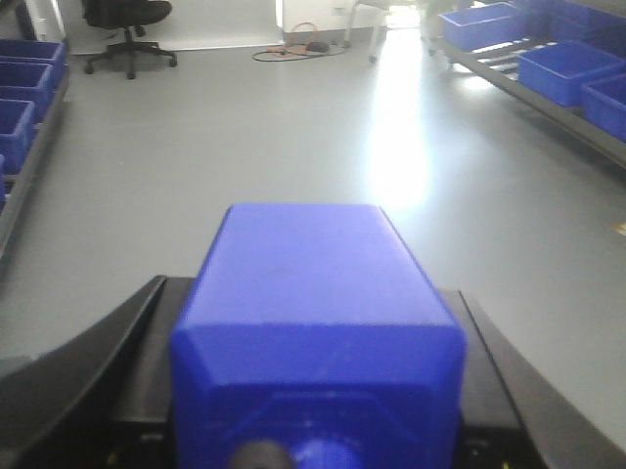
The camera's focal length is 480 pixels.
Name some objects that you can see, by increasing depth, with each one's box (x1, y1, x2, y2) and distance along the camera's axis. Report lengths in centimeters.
1. blue plastic bin: [582, 74, 626, 141], 194.5 cm
2. blue plastic bin: [0, 63, 53, 121], 229.6 cm
3. blue plastic bin: [518, 41, 626, 107], 246.2 cm
4. blue plastic bin: [0, 39, 66, 90], 260.8 cm
5. metal shelf rack: [440, 40, 626, 168], 274.5 cm
6. blue plastic bin: [440, 2, 528, 51], 290.6 cm
7. orange cable: [266, 21, 319, 57], 377.4 cm

